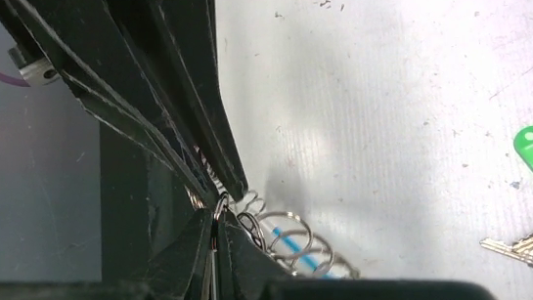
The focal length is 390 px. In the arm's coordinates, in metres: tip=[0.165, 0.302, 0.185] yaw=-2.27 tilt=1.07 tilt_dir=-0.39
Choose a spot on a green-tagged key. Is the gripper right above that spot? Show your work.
Green-tagged key: at (524, 143)
Spot straight below the gripper: (330, 218)
Offset right in the picture ≈ 0.128 m
Offset up in the picture ≈ 0.049 m
Picture right, in the arm's axes = (cos(yaw), sin(yaw)) = (cos(-2.27), sin(-2.27)) = (-0.644, -0.765)
Picture up, in the arm's axes = (-sin(yaw), cos(yaw)) = (0.765, -0.644)
Move = offset right × picture right + offset up × picture up = 0.128 × (-0.644, -0.765) + 0.049 × (0.765, -0.644) = (-0.045, -0.129) m
New position = tip + move = (0.165, 0.302) + (-0.045, -0.129) = (0.120, 0.173) m
Distance to move = √((-0.045)² + (-0.129)²) = 0.137 m
Lined up (within 0.02 m)? 0.137 ≥ 0.02, so no
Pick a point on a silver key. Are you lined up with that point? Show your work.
Silver key: at (522, 250)
Spot straight below the gripper: (330, 218)
Offset right in the picture ≈ 0.123 m
Offset up in the picture ≈ -0.021 m
Picture right, in the arm's axes = (cos(yaw), sin(yaw)) = (cos(-2.27), sin(-2.27)) = (-0.644, -0.765)
Picture up, in the arm's axes = (-sin(yaw), cos(yaw)) = (0.765, -0.644)
Move = offset right × picture right + offset up × picture up = 0.123 × (-0.644, -0.765) + (-0.021) × (0.765, -0.644) = (-0.095, -0.081) m
New position = tip + move = (0.165, 0.302) + (-0.095, -0.081) = (0.070, 0.221) m
Distance to move = √((-0.095)² + (-0.081)²) = 0.125 m
Lined up (within 0.02 m)? 0.125 ≥ 0.02, so no
